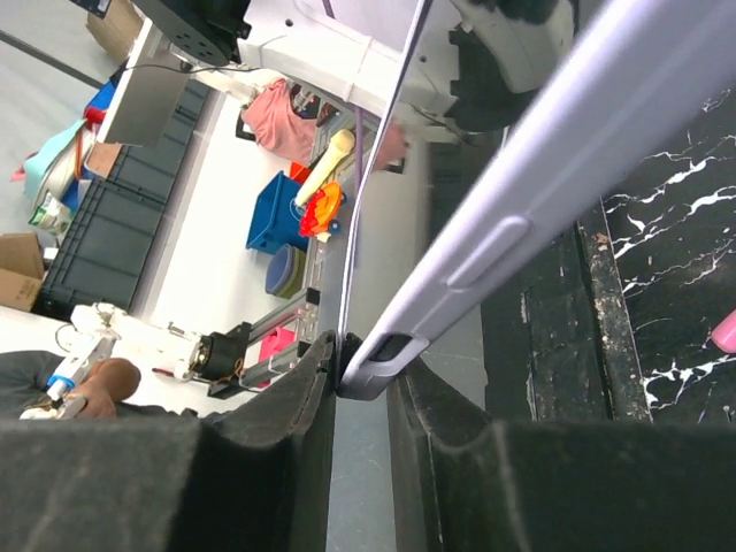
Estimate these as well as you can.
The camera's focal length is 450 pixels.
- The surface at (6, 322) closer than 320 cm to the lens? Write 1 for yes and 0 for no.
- 1
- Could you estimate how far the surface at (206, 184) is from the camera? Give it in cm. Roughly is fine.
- roughly 254 cm
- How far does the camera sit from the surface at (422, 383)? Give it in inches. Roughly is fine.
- roughly 4 in
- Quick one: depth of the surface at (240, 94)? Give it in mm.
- roughly 1351 mm
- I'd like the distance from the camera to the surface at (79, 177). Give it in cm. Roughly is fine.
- roughly 212 cm
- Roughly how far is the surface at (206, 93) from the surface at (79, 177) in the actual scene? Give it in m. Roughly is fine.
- roughly 0.98 m
